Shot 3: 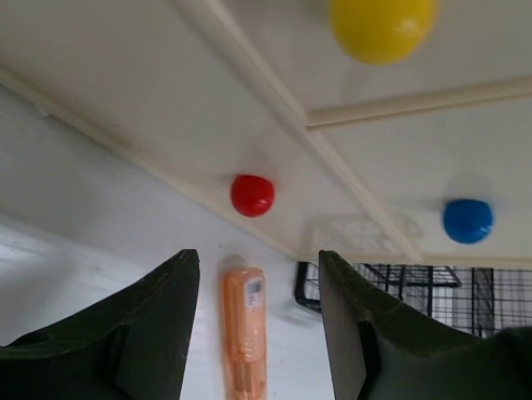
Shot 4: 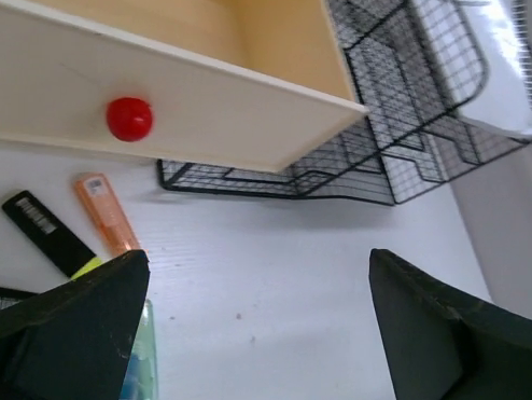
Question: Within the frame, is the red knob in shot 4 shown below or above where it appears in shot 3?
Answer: above

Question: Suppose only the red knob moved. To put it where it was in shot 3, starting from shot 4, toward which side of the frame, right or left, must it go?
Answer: right

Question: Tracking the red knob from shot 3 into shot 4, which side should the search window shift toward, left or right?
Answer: left

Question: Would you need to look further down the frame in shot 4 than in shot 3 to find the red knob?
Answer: no

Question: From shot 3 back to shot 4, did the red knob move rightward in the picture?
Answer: no

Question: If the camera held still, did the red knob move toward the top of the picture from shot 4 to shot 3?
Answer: no

